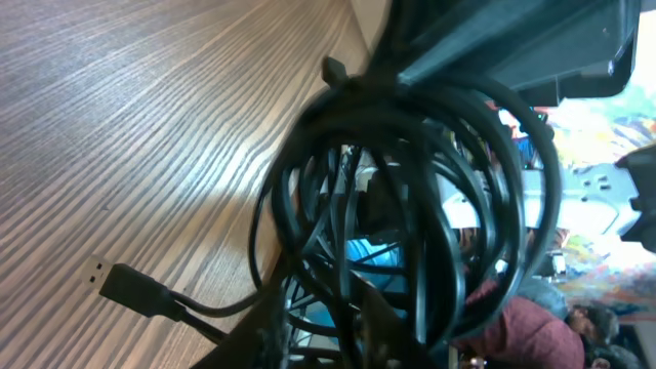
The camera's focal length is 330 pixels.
**Is the spot at (265, 324) further back in the scene than the spot at (105, 74)? Answer yes or no.**
No.

**Order the spot at (312, 44) and the spot at (214, 136) by distance to the camera: which is closest?**
spot at (214, 136)

**Where along the depth axis is the spot at (196, 211), counting from the camera? Use millimetres. A rough figure will do. Leave out the unit.**
304

